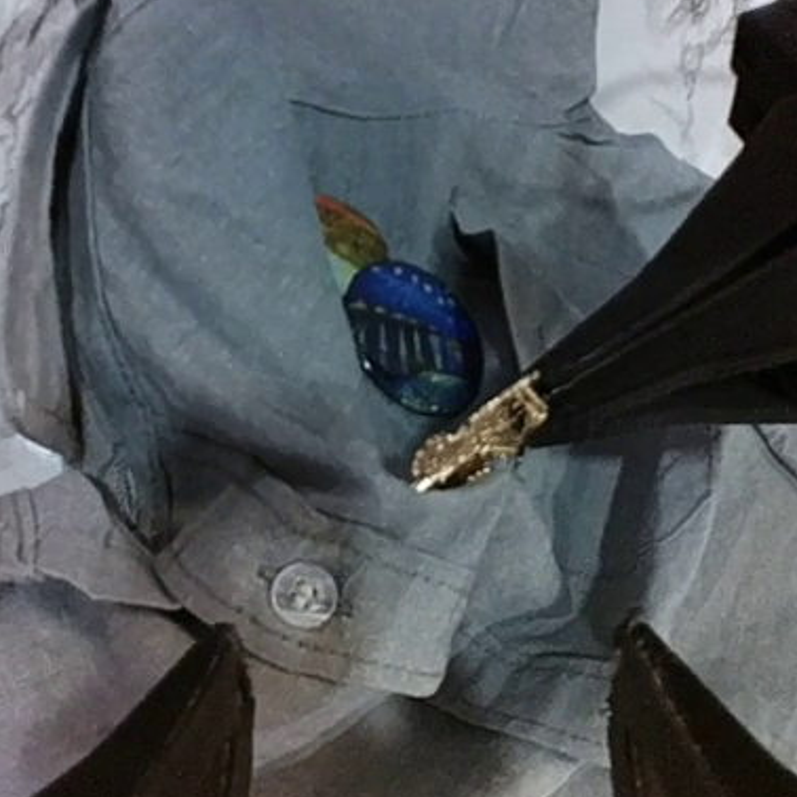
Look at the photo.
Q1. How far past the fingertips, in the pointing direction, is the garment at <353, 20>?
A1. Close to 0.196 m.

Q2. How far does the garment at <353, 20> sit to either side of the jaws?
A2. 0.028 m left to line up with the garment at <353, 20>.

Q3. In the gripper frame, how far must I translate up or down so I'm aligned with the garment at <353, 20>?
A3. Just 0.073 m up.

